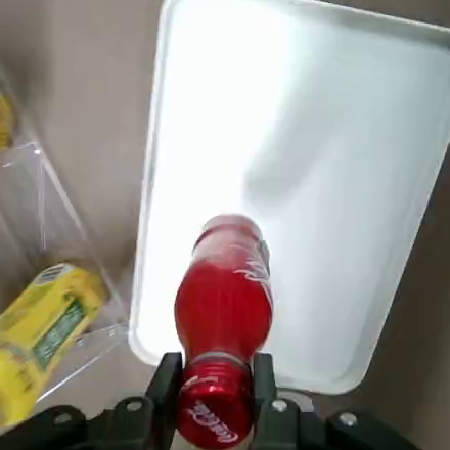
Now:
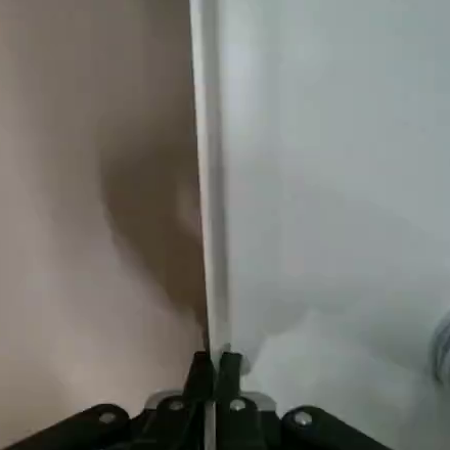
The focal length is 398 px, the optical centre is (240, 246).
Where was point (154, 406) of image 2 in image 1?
on the gripper
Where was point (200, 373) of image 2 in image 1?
on the gripper
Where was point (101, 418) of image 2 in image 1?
on the gripper
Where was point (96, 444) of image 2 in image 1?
on the gripper
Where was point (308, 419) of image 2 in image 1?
on the gripper
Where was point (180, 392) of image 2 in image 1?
on the gripper
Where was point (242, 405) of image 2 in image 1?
on the gripper
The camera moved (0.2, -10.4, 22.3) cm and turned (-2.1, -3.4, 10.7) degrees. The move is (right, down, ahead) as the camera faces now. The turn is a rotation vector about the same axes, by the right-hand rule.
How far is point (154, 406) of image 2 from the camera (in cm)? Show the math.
Same point in image 1: it moves with the camera, so can't triangulate
Depth by eye ≈ 10.9 cm
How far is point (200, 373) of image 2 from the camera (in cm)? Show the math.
Same point in image 1: it moves with the camera, so can't triangulate
Depth by eye ≈ 13.2 cm
